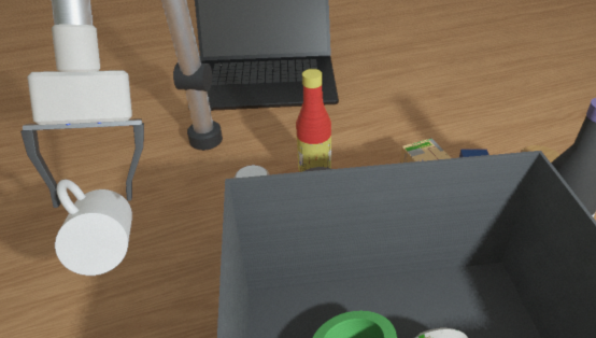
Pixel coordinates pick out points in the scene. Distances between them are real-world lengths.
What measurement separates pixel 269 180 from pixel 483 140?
1.900 feet

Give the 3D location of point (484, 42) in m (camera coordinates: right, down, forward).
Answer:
(0.528, -0.357, 1.324)

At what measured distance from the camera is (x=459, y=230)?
67.8 cm

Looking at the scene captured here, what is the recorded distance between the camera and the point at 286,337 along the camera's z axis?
0.660 meters

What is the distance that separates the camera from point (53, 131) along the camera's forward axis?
106.9cm

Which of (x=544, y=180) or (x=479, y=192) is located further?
(x=479, y=192)

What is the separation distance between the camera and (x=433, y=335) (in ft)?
1.834

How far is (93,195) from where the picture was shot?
652 millimetres

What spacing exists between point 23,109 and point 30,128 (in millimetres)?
654

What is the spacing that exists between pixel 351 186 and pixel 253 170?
18.3cm

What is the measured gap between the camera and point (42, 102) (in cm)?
57.5

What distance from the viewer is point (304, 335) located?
26.00 inches

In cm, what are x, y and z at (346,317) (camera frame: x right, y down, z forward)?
(6.3, 18.8, 61.4)

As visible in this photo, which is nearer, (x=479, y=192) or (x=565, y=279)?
(x=565, y=279)

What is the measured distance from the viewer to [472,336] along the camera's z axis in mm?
644

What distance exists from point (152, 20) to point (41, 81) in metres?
1.025

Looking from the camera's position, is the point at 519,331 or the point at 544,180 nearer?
the point at 544,180
